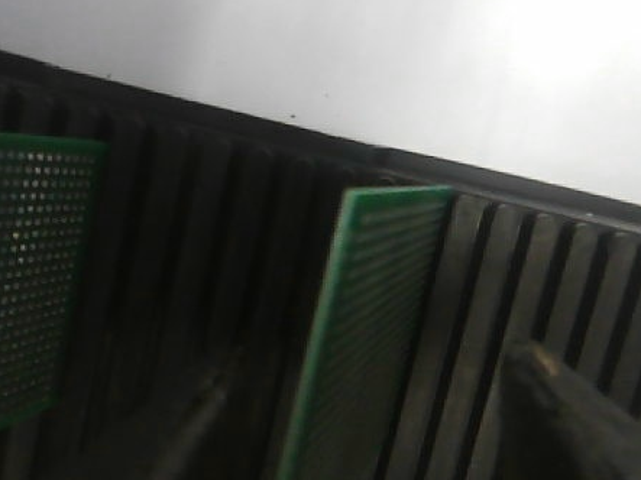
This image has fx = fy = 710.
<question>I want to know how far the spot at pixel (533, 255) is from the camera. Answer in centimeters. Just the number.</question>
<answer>15.8</answer>
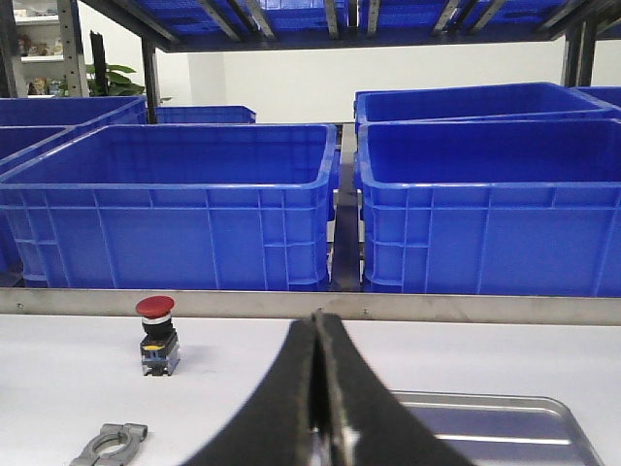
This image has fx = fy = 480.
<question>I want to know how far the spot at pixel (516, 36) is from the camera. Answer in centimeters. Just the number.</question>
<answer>208.6</answer>
